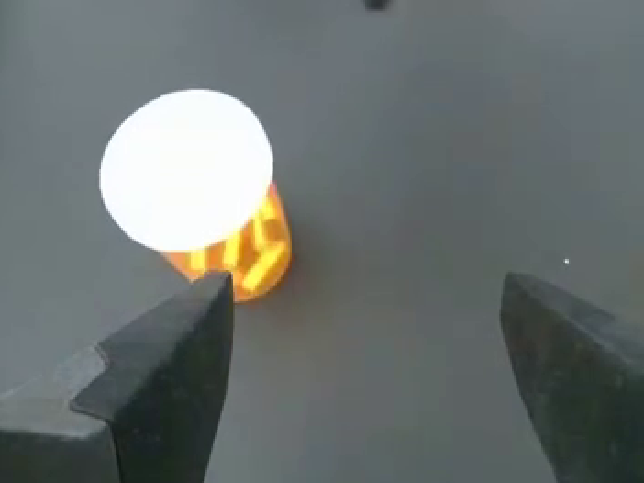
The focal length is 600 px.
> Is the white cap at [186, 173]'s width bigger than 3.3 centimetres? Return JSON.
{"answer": true}
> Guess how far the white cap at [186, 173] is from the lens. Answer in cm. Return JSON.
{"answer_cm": 15.5}
